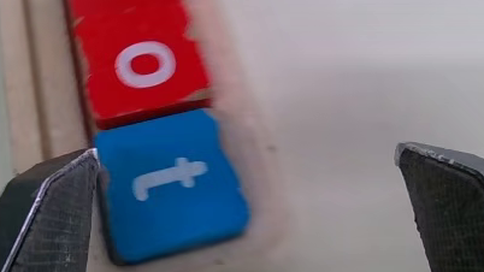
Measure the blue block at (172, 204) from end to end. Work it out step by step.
Physical span: about 3.2 cm
Endpoints: (152, 120), (184, 250)
Span in the image = sqrt((184 - 152)^2 + (250 - 120)^2) = 134 px
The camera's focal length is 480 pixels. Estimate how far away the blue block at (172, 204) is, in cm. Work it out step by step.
Distance = focal length * physical span / span in the image = 480 * 3.2 / 134 = 11.5 cm
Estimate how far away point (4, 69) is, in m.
0.125
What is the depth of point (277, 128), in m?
0.123
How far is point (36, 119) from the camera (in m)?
0.119
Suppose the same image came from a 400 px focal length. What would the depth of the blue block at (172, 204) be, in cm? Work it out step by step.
Distance = focal length * physical span / span in the image = 400 * 3.2 / 134 = 9.6 cm
